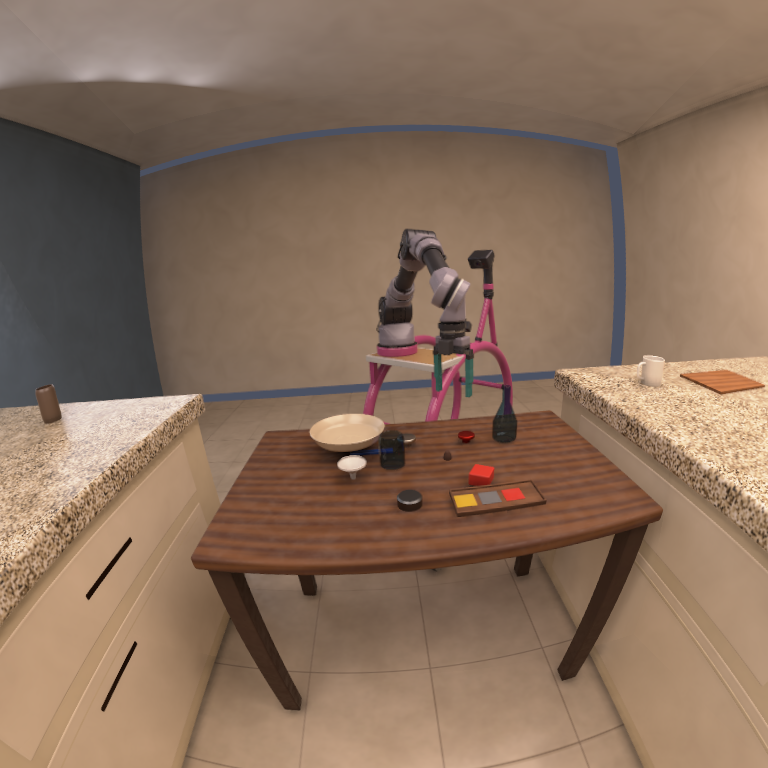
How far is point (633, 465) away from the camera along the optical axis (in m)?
0.903

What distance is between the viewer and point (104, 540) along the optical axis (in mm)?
700

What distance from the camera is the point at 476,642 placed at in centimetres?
118.4

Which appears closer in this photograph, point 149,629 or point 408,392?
point 149,629

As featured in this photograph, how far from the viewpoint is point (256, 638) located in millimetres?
770

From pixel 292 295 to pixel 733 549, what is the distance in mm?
4557

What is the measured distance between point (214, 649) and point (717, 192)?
4.742m

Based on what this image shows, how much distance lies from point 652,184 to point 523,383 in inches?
114.37

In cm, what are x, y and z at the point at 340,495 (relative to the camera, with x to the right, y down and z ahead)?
(-11.0, 28.1, 90.0)

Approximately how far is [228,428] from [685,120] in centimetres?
564.2

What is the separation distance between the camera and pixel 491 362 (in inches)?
185.07

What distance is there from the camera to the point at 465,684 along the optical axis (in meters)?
1.002

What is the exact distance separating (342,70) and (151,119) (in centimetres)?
177.6

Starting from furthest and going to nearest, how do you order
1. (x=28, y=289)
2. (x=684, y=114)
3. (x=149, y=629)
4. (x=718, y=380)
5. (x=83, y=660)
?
(x=684, y=114) > (x=28, y=289) > (x=718, y=380) > (x=149, y=629) > (x=83, y=660)

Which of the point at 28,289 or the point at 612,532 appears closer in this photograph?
the point at 612,532

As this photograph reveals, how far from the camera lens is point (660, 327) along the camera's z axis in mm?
3293

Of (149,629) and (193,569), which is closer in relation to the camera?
(149,629)

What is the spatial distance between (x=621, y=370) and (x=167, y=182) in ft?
17.449

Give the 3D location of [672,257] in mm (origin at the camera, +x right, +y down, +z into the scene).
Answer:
(3042, -1334, 2908)

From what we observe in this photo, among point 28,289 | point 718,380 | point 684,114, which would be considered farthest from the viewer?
point 684,114

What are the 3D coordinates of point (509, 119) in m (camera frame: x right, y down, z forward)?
(1.364, -2.875, 3.144)

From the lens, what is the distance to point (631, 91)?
2007mm

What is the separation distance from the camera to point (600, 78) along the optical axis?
1.948 m
